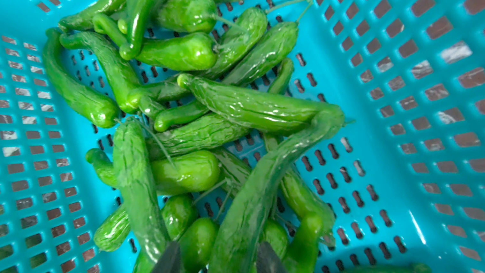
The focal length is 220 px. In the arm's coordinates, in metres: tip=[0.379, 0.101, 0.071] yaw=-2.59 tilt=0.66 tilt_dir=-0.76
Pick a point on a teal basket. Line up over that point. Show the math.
Teal basket: pixel (412, 48)
Where the gripper would land: (220, 249)
Offset right in the image ≈ 0.093 m
Offset up in the image ≈ 0.088 m
Image right, in the arm's axes = (cos(yaw), sin(yaw)) = (cos(-2.59), sin(-2.59)) = (-0.852, -0.524)
Image up, in the arm's axes = (-sin(yaw), cos(yaw)) = (0.524, -0.852)
Move = offset right * image right + offset up * image up = 0.093 * (-0.852, -0.524) + 0.088 * (0.524, -0.852) = (-0.033, -0.124) m
Target = tip + move = (0.379, 0.101) + (-0.033, -0.124) = (0.346, -0.023) m
Distance to move = sqrt((-0.033)^2 + (-0.124)^2) = 0.128 m
Lined up already (within 0.02 m)? 0.128 >= 0.02, so no
